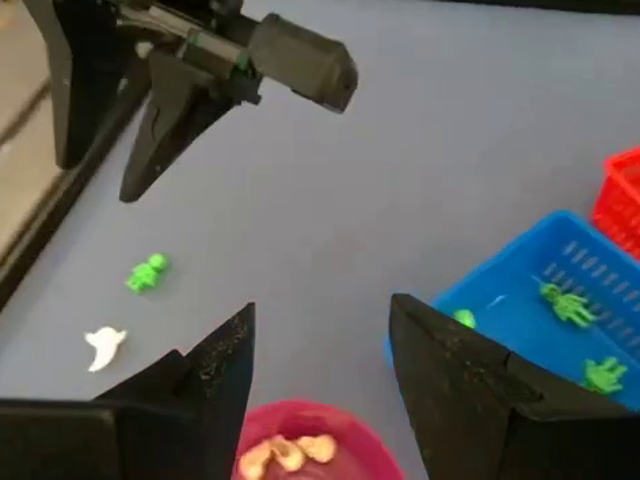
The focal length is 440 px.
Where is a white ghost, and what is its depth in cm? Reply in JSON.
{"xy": [107, 338], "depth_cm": 32.1}
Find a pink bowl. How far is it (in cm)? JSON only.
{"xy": [293, 419], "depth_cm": 26.1}
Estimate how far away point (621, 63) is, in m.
0.411
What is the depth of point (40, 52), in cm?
200.8
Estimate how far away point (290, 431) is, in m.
0.268
